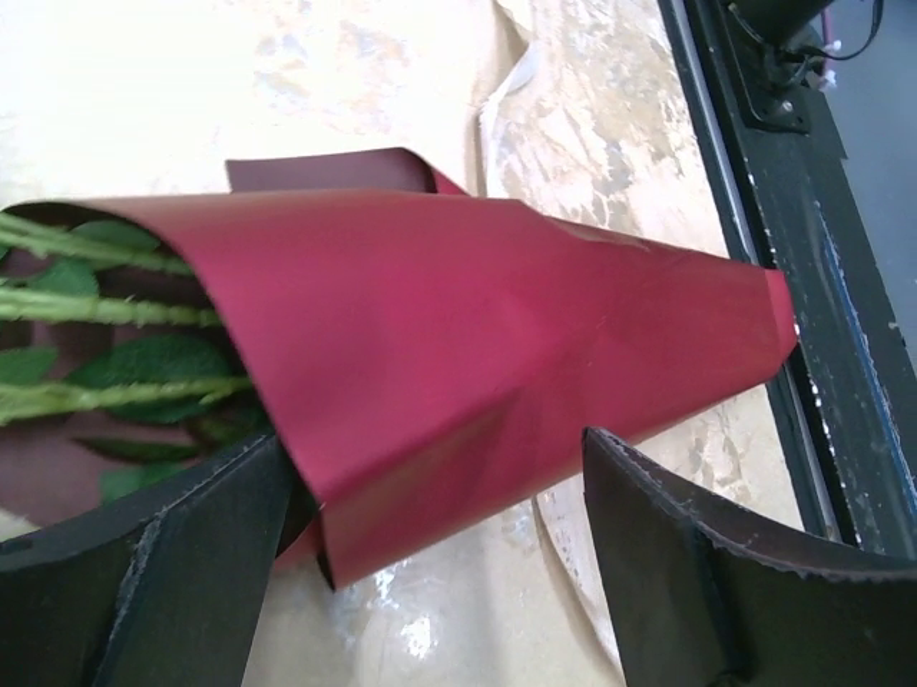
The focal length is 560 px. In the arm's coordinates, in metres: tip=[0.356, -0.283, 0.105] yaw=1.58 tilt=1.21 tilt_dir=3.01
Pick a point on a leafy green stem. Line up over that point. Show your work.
Leafy green stem: at (55, 397)
Where the gripper would land: (427, 445)
Gap right in the picture ≈ -0.104 m
Gap up in the picture ≈ 0.016 m
Picture right, in the arm's axes = (cos(yaw), sin(yaw)) = (cos(1.58), sin(1.58)) = (-0.009, 1.000)
Picture up, in the arm's axes = (-sin(yaw), cos(yaw)) = (-1.000, -0.009)
Move = gap right × picture right + gap up × picture up = -0.104 × (-0.009, 1.000) + 0.016 × (-1.000, -0.009) = (-0.015, -0.104) m
Goal = tip + move = (0.356, -0.283) + (-0.015, -0.104) = (0.341, -0.387) m
Distance to move = √((-0.015)² + (-0.104)²) = 0.105 m
Lined up before the move (within 0.02 m)? 0.105 ≥ 0.02, so no
